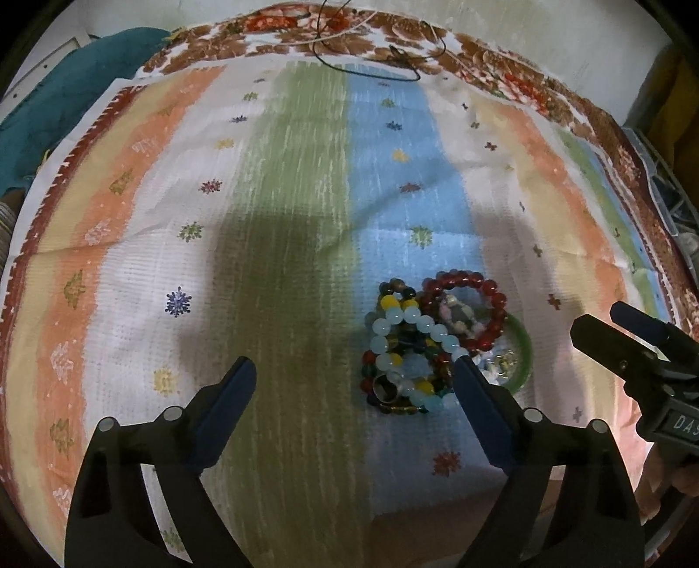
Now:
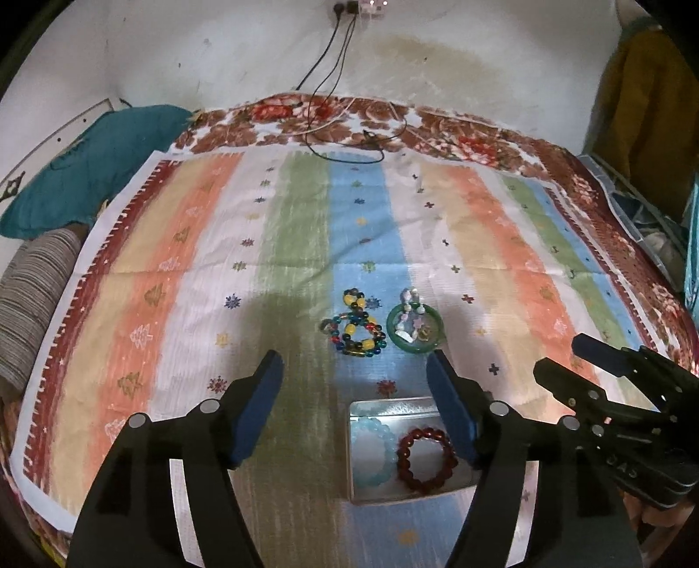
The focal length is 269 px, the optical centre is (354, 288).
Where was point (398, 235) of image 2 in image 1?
[460, 185]
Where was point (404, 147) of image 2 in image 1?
[443, 71]
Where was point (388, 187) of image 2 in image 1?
[433, 113]
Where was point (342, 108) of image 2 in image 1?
[361, 21]
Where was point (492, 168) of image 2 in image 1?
[543, 117]
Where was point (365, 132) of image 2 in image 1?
[392, 48]
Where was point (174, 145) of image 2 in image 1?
[141, 69]
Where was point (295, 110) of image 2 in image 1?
[300, 21]
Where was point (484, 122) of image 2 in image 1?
[529, 66]
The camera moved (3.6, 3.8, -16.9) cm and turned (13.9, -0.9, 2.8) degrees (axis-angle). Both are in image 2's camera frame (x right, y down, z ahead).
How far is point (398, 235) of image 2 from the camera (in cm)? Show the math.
In image 1: (460, 185)
Lens distortion: too large to triangulate
Depth by eye ≈ 43.6 cm
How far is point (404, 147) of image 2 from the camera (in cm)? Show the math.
In image 1: (443, 71)
Lens distortion: too large to triangulate
Depth by eye ≈ 67.5 cm
